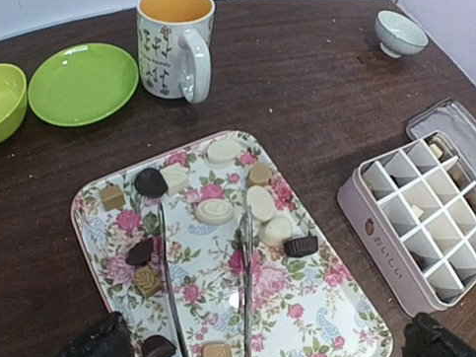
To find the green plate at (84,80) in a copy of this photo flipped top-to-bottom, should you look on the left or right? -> left
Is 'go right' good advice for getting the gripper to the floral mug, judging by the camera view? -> no
